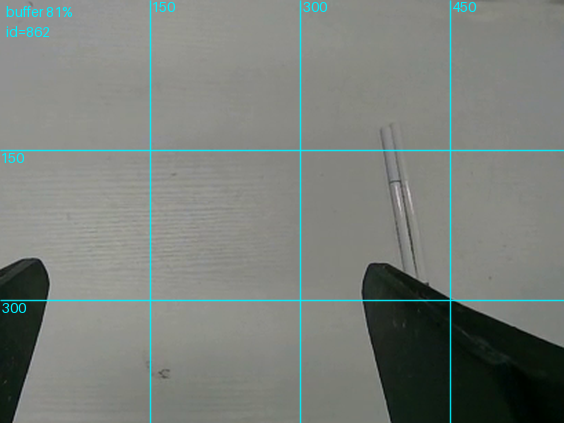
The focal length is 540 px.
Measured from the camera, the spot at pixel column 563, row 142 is 41.8 cm away.
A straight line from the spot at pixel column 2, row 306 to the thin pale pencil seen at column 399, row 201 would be 30.6 cm long.
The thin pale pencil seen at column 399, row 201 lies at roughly 38.4 cm from the camera.
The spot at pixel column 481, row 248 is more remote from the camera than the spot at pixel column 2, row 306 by 27.7 cm.
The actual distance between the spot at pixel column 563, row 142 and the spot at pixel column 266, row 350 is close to 26.7 cm.
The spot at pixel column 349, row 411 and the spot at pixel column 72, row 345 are 18.4 cm apart.
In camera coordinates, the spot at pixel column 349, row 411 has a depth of 35.7 cm.
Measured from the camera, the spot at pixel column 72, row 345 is 32.9 cm away.
